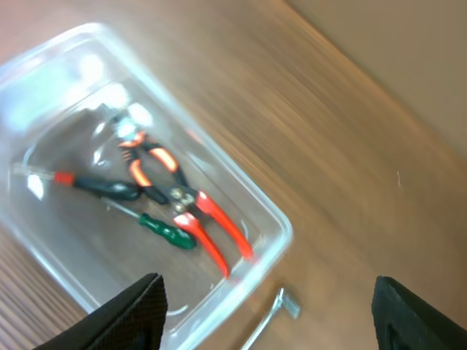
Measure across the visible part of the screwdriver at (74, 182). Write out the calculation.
Real size ~ 14.4 cm
Edge pixels: (13, 172), (141, 193)
Apparent size = sqrt((141 - 13)**2 + (193 - 172)**2) = 130 px
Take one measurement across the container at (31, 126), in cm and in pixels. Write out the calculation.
Real size ~ 41.4 cm
Edge pixels: (0, 67), (231, 313)
Apparent size = sqrt((231 - 0)**2 + (313 - 67)**2) = 337 px
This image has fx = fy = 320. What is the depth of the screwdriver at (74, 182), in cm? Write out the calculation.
Distance = focal length * real size / apparent size = 320 * 14.4 / 130 = 35.4 cm
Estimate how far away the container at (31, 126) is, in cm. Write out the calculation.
Distance = focal length * real size / apparent size = 320 * 41.4 / 337 = 39.3 cm
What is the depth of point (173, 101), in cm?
42.5
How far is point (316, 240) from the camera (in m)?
0.422
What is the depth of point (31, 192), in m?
0.360
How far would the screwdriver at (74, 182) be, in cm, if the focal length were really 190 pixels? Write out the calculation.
Distance = focal length * real size / apparent size = 190 * 14.4 / 130 = 21.0 cm
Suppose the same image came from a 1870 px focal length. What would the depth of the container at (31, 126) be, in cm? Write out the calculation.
Distance = focal length * real size / apparent size = 1870 * 41.4 / 337 = 229.7 cm
